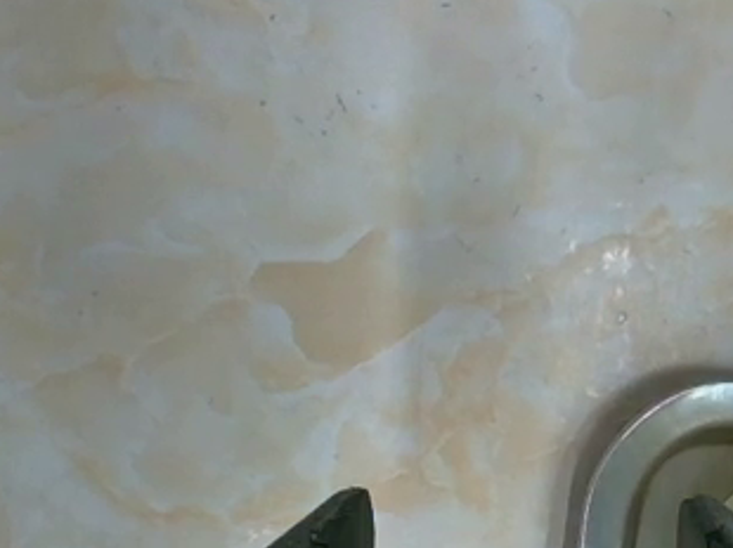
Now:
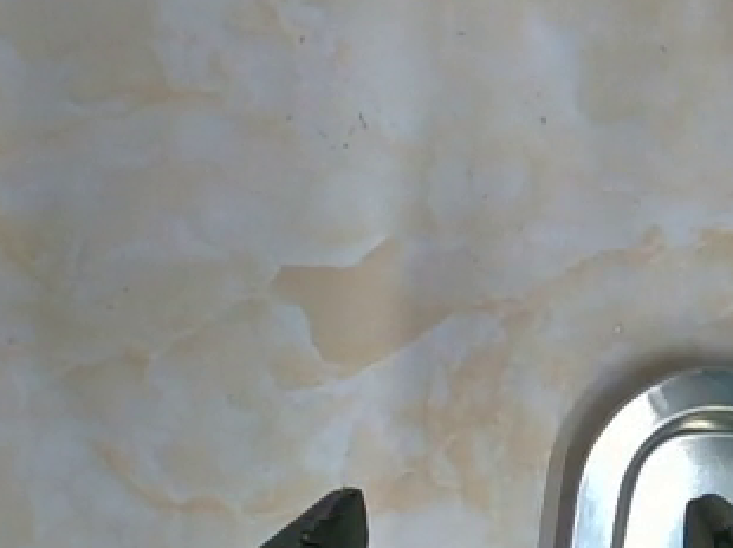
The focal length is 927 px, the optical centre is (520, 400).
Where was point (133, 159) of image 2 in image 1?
[96, 154]
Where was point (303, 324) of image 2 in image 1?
[286, 324]
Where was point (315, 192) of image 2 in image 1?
[293, 183]
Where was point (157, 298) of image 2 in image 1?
[129, 302]
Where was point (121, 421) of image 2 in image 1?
[98, 431]
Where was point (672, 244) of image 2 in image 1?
[679, 226]
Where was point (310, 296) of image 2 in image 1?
[292, 294]
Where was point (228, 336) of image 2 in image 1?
[206, 339]
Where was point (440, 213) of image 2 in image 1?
[429, 201]
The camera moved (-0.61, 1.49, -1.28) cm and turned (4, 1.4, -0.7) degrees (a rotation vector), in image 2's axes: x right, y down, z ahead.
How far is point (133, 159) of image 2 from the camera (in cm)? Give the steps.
In image 1: (96, 154)
Lens distortion: small
Without the rotation = (96, 154) rotated by (-4, -1.4, 0.7) degrees = (78, 214)
Shift in x = 78 - 133 = -55 px
Pixels from centre = 78 - 520 = -442 px
Depth = (focal length × move right - pixels from centre × move ahead) / shift = (927 × (-0.61) - (-442) × (-1.28)) / (-55) = (-565.47 - 565.76) / (-55) = -1131.23 / (-55) = 20.6 cm
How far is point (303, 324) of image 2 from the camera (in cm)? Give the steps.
In image 1: (286, 324)
Lens distortion: small
Without the rotation = (286, 324) rotated by (-4, -1.4, 0.7) degrees = (263, 386)
Shift in y = 386 - 324 = 62 px
Pixels from centre = 386 - 400 = -14 px
Depth = (focal length × move down - pixels from centre × move ahead) / shift = (927 × 1.49 - (-14) × (-1.28)) / 62 = (1381.23 - 17.92) / 62 = 1363.31 / 62 = 22.0 cm
